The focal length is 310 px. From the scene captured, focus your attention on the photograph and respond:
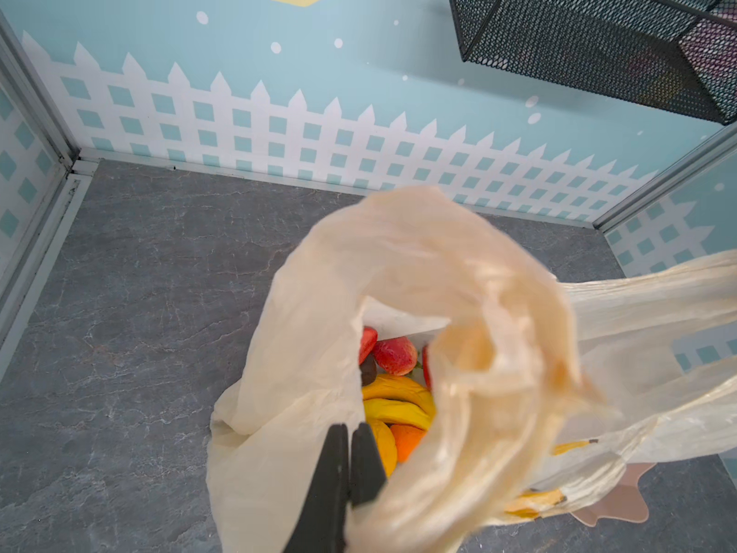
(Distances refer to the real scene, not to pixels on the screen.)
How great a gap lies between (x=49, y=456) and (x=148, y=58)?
490 mm

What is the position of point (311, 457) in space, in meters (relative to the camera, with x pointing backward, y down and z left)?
(-0.112, 0.062, 0.021)

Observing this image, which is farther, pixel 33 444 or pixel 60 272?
pixel 60 272

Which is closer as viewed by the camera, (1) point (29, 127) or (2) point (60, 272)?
(2) point (60, 272)

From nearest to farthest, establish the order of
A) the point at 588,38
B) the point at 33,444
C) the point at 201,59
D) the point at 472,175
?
the point at 33,444 → the point at 588,38 → the point at 201,59 → the point at 472,175

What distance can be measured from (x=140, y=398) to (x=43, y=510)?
12.0 centimetres

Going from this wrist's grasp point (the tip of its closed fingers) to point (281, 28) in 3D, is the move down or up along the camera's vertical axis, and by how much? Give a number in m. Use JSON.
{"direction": "up", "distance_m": 0.368}

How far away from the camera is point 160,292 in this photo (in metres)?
0.43

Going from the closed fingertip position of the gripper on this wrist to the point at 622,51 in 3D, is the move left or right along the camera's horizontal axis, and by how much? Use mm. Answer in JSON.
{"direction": "right", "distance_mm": 318}

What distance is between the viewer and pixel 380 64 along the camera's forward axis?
46.5cm

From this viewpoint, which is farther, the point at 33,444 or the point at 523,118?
the point at 523,118

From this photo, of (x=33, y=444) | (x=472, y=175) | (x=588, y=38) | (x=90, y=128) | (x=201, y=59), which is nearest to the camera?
(x=33, y=444)

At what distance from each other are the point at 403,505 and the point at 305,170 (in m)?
0.61

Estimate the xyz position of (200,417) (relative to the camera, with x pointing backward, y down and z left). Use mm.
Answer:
(-376, 166, 213)

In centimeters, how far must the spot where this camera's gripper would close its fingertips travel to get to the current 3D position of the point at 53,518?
41.9

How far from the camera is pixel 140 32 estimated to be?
1.274 feet

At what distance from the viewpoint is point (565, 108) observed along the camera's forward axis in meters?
0.57

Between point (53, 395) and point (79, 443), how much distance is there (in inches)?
2.53

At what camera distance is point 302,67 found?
0.45m

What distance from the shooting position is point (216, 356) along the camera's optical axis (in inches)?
16.26

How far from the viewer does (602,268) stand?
76.1cm

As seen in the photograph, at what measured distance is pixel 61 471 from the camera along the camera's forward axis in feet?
1.03

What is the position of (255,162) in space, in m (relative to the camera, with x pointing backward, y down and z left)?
(-0.575, -0.206, 0.219)

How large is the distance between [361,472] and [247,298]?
17.02 inches

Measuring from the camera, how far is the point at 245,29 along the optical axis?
40.4cm

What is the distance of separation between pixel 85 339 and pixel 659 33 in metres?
0.85

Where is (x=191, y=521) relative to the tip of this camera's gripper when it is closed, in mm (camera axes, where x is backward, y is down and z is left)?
(-236, 205, 189)
